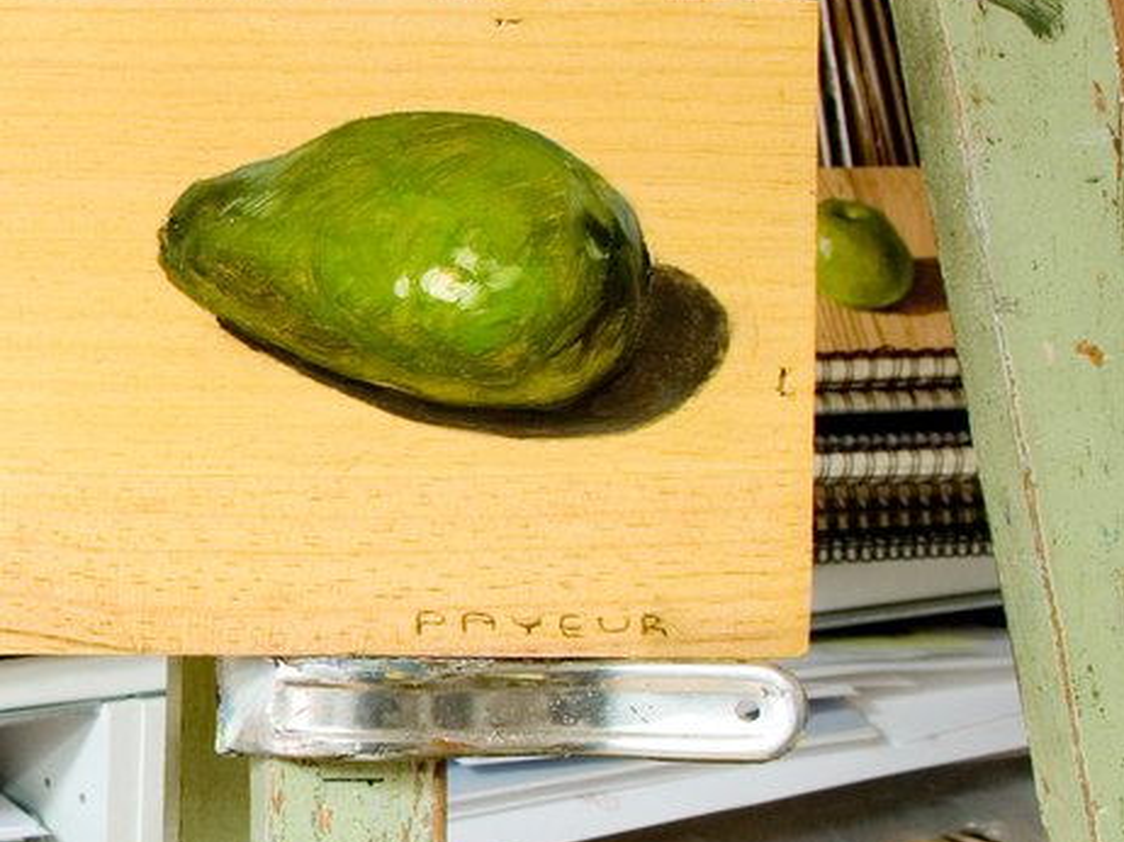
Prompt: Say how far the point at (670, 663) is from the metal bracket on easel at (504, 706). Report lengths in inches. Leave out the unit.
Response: 1.4

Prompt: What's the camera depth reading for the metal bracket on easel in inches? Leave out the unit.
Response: 29.7

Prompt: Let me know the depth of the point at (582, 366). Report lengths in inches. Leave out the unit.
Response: 29.2

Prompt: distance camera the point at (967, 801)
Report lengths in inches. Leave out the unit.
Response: 57.6

